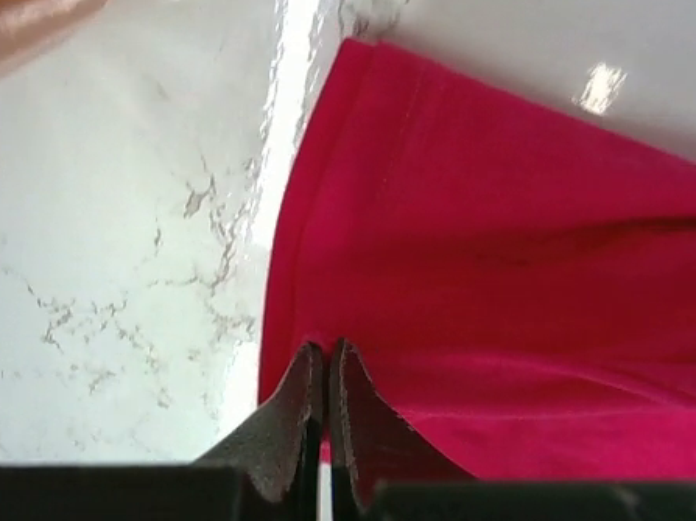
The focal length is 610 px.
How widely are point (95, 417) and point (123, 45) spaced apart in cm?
17.1

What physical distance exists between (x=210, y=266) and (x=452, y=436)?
0.119 meters

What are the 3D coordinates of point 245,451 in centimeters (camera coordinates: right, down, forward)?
(-1.4, 2.6, 8.0)

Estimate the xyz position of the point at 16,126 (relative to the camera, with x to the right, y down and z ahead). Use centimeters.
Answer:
(-11.4, -4.6, 20.6)

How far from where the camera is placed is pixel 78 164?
0.211 m

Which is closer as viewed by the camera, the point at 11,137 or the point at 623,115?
the point at 623,115

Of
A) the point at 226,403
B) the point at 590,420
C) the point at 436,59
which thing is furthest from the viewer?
the point at 226,403

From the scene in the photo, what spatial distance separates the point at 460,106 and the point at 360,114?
30 millimetres

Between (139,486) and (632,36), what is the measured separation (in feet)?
0.599

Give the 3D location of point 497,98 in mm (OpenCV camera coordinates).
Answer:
(44, -48, 182)

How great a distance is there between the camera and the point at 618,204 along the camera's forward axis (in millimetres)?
190

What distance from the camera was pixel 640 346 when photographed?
0.209 m

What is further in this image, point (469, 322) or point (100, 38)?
point (469, 322)

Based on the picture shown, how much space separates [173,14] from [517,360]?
6.19 inches

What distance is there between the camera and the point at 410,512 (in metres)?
0.032

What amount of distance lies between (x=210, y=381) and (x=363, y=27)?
0.156 metres

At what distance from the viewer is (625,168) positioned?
0.186 metres

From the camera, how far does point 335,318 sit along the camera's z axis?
0.217 metres

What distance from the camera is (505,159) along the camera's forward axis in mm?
188

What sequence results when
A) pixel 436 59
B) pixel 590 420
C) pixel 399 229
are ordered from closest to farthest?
pixel 436 59
pixel 399 229
pixel 590 420

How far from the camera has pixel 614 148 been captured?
0.186m

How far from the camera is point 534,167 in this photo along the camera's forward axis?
187 millimetres

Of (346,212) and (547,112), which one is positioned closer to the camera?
(547,112)
